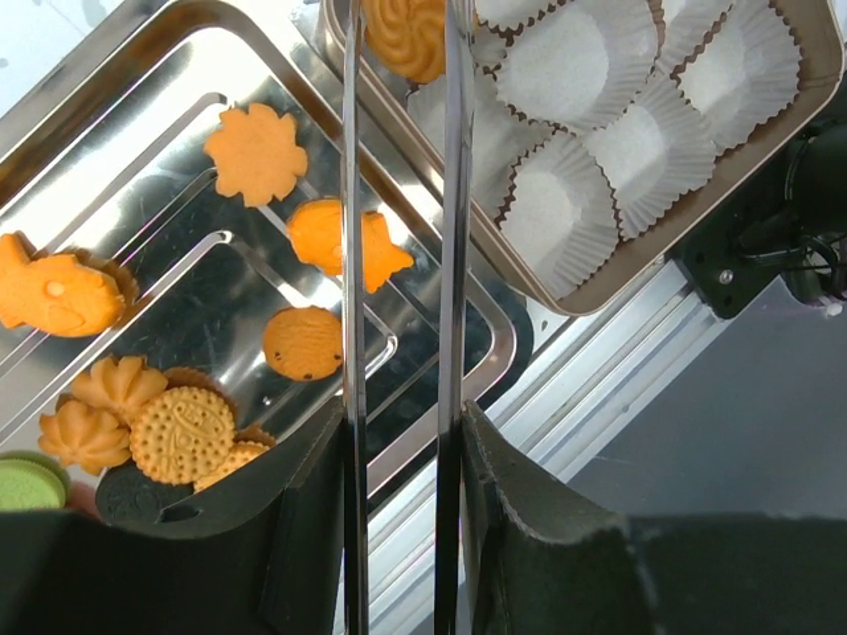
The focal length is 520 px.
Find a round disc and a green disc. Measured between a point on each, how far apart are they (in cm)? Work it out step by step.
Round disc: pixel (306, 341), depth ≈ 26.8 cm
Green disc: pixel (29, 478), depth ≈ 25.2 cm
Difference in the image plane ≈ 14.9 cm
Depth difference = 26.8 − 25.2 = 1.6 cm
Straight-line distance = √(difference in the image plane² + depth difference²) = √(14.9² + 1.6²) = 15.0 cm
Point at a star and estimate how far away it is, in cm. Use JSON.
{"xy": [256, 155], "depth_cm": 22.8}
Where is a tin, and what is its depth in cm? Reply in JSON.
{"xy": [743, 152], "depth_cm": 26.5}
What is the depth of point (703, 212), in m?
0.25
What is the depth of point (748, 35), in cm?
26.9
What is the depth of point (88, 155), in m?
0.22
